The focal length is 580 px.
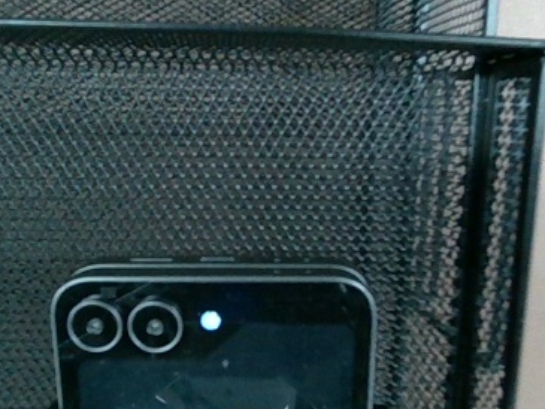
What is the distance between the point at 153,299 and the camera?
129mm

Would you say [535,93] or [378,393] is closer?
[535,93]

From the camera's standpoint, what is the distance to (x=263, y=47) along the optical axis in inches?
5.50

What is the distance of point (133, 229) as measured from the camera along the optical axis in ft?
0.922

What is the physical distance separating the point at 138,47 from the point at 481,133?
0.096 metres

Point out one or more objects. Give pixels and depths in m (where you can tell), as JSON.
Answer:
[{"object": "small black phone", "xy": [217, 381], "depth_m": 0.137}, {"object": "black mesh basket", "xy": [156, 141]}]

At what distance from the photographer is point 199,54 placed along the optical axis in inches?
5.76

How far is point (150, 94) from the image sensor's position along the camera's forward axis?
0.275 metres

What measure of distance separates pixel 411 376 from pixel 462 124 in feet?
0.351

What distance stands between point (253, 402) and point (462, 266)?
0.256 ft

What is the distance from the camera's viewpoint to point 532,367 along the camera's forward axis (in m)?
0.316

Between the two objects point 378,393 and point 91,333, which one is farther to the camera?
point 378,393

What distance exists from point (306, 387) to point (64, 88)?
0.645 ft

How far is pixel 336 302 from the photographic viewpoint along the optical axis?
0.435ft

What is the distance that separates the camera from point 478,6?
0.165 meters

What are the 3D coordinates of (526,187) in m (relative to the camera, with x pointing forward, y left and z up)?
(0.147, -0.064, 0.004)

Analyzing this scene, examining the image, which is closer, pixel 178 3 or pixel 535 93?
pixel 535 93

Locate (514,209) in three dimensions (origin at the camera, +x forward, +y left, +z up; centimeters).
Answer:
(15.3, -6.4, -0.1)
